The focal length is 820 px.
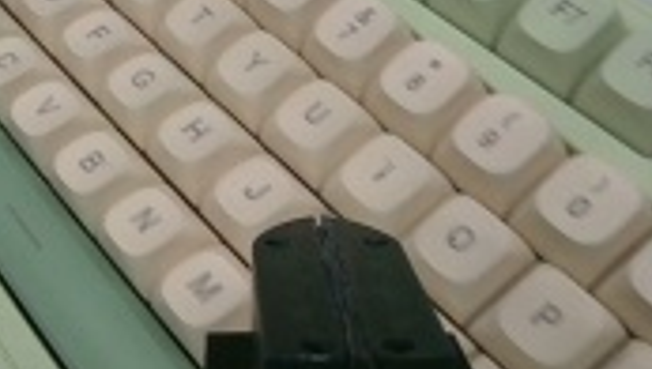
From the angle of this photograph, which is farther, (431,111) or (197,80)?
(197,80)

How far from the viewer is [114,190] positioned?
0.508 feet

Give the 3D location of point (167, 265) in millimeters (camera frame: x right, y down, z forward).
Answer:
(-29, 15, 145)

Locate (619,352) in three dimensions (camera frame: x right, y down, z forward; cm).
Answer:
(4.5, 2.6, 13.0)

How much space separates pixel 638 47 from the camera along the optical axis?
0.498 ft

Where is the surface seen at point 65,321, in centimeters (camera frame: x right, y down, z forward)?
(-4.7, 2.5, 14.3)

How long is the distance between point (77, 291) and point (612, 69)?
104mm

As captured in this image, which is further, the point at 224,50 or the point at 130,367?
the point at 224,50

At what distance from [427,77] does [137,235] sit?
62 mm

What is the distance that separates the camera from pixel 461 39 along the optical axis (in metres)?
0.169

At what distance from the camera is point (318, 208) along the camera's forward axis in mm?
151

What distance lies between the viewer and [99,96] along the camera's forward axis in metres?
0.173

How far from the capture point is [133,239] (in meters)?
0.148

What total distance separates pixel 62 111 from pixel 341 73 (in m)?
0.058

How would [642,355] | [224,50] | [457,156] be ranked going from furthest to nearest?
[224,50] > [457,156] > [642,355]

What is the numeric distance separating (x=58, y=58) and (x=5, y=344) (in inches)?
2.71

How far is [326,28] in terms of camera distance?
168 millimetres

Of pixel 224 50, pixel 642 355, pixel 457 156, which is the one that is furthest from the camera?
pixel 224 50

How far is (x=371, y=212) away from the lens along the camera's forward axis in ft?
0.483

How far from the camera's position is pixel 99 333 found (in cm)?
14.0

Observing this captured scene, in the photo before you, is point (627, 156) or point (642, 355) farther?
point (627, 156)

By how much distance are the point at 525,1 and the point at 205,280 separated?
0.080m
